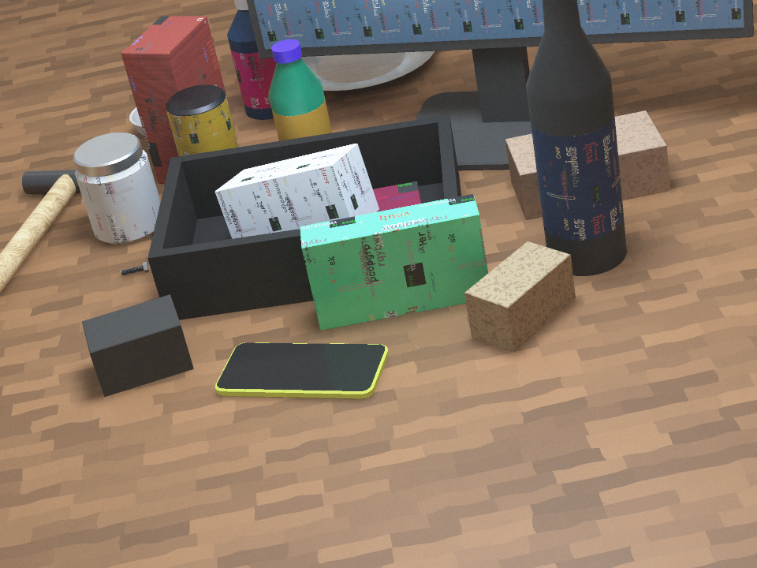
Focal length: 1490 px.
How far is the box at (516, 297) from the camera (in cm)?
134.7
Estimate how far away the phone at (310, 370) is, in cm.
141.5
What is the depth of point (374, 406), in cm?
129.5
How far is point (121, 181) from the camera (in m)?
1.56
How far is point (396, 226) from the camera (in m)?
1.36
